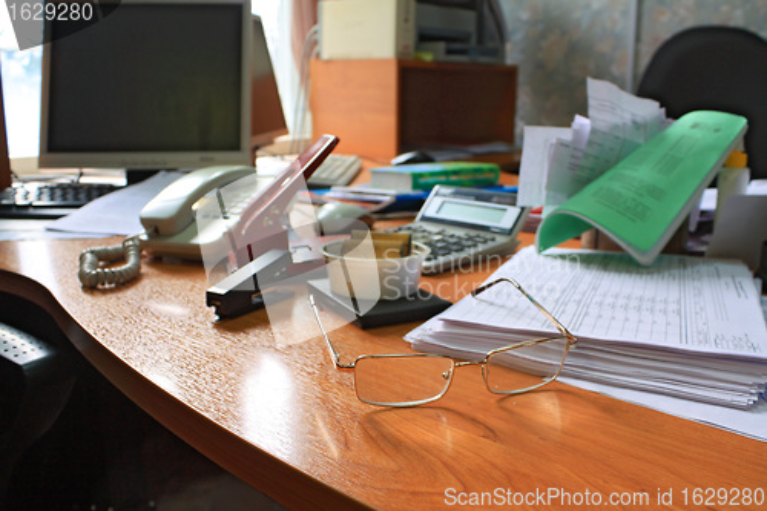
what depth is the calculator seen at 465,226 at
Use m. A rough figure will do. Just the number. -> 0.88
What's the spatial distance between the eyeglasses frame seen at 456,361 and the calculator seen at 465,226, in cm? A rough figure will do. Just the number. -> 29
